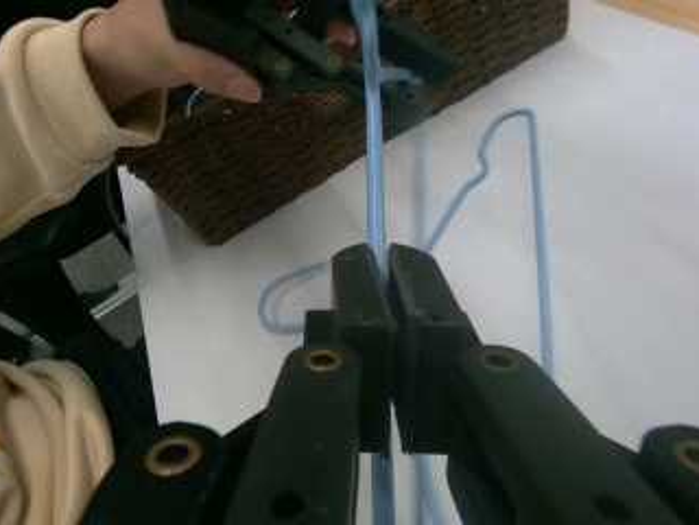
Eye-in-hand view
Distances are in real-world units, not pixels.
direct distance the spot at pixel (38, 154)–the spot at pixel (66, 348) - 11.7 inches
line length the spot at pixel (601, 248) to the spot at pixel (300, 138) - 9.3 inches
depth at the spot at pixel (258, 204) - 16.2 inches
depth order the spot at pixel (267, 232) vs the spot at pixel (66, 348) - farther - the spot at pixel (66, 348)
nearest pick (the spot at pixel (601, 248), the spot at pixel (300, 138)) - the spot at pixel (601, 248)
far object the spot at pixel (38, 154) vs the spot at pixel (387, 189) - the spot at pixel (387, 189)
